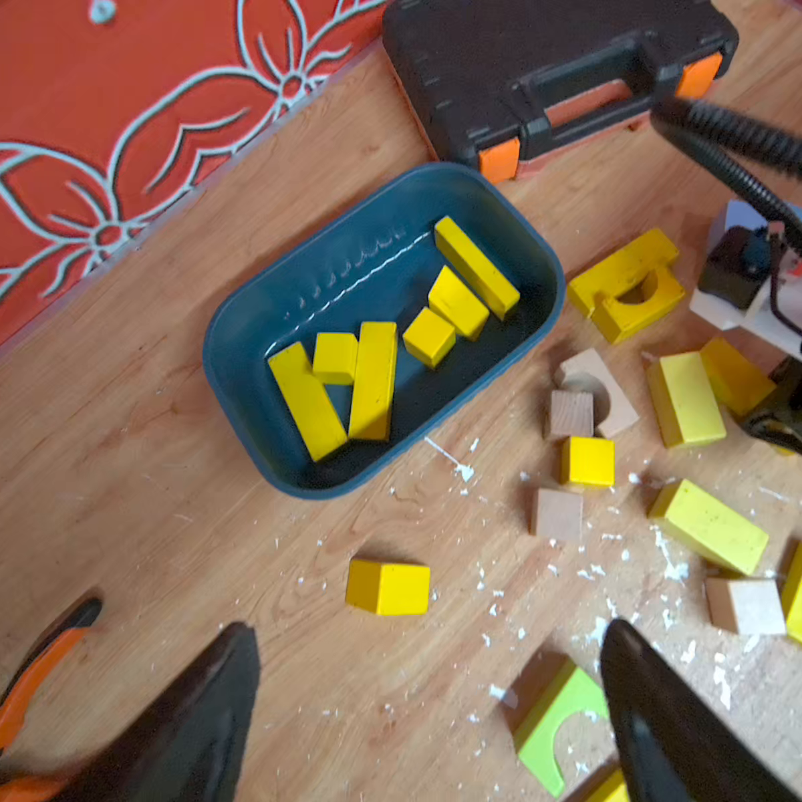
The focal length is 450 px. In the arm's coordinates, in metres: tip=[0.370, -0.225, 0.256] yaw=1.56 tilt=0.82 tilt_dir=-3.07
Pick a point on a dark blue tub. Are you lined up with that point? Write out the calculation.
Dark blue tub: pixel (305, 277)
Spot straight below the gripper: (454, 587)
Error right in the picture ≈ -0.110 m
Error up in the picture ≈ 0.215 m
Picture right, in the arm's axes = (cos(yaw), sin(yaw)) = (cos(1.56), sin(1.56)) = (0.011, 1.000)
Picture up, in the arm's axes = (-sin(yaw), cos(yaw)) = (-1.000, 0.011)
Move = error right · picture right + error up · picture up = -0.110 · (0.011, 1.000) + 0.215 · (-1.000, 0.011) = (-0.216, -0.108) m
Goal = tip + move = (0.370, -0.225) + (-0.216, -0.108) = (0.154, -0.333) m
Distance to move = √((-0.216)² + (-0.108)²) = 0.241 m
Lined up (within 0.02 m)? 0.241 ≥ 0.02, so no
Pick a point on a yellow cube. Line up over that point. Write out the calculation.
Yellow cube: pixel (387, 586)
Spot straight below the gripper: (454, 587)
Error right in the picture ≈ -0.043 m
Error up in the picture ≈ 0.002 m
Picture right, in the arm's axes = (cos(yaw), sin(yaw)) = (cos(1.56), sin(1.56)) = (0.011, 1.000)
Picture up, in the arm's axes = (-sin(yaw), cos(yaw)) = (-1.000, 0.011)
Move = error right · picture right + error up · picture up = -0.043 · (0.011, 1.000) + 0.002 · (-1.000, 0.011) = (-0.002, -0.043) m
Goal = tip + move = (0.370, -0.225) + (-0.002, -0.043) = (0.368, -0.268) m
Distance to move = √((-0.002)² + (-0.043)²) = 0.043 m
Already lined up (within 0.02 m)? 0.043 ≥ 0.02, so no
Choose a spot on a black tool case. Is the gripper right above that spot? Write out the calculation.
Black tool case: pixel (505, 63)
Spot straight below the gripper: (454, 587)
Error right in the picture ≈ 0.056 m
Error up in the picture ≈ 0.384 m
Picture right, in the arm's axes = (cos(yaw), sin(yaw)) = (cos(1.56), sin(1.56)) = (0.011, 1.000)
Picture up, in the arm's axes = (-sin(yaw), cos(yaw)) = (-1.000, 0.011)
Move = error right · picture right + error up · picture up = 0.056 · (0.011, 1.000) + 0.384 · (-1.000, 0.011) = (-0.383, 0.060) m
Goal = tip + move = (0.370, -0.225) + (-0.383, 0.060) = (-0.013, -0.165) m
Distance to move = √((-0.383)² + 0.060²) = 0.388 m
Lined up (within 0.02 m)? 0.388 ≥ 0.02, so no
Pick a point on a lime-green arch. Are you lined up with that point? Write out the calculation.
Lime-green arch: pixel (555, 722)
Spot straight below the gripper: (454, 587)
Error right in the picture ≈ 0.059 m
Error up in the picture ≈ -0.068 m
Picture right, in the arm's axes = (cos(yaw), sin(yaw)) = (cos(1.56), sin(1.56)) = (0.011, 1.000)
Picture up, in the arm's axes = (-sin(yaw), cos(yaw)) = (-1.000, 0.011)
Move = error right · picture right + error up · picture up = 0.059 · (0.011, 1.000) + (-0.068) · (-1.000, 0.011) = (0.069, 0.058) m
Goal = tip + move = (0.370, -0.225) + (0.069, 0.058) = (0.439, -0.167) m
Distance to move = √(0.069² + 0.058²) = 0.090 m
Lined up (within 0.02 m)? 0.090 ≥ 0.02, so no
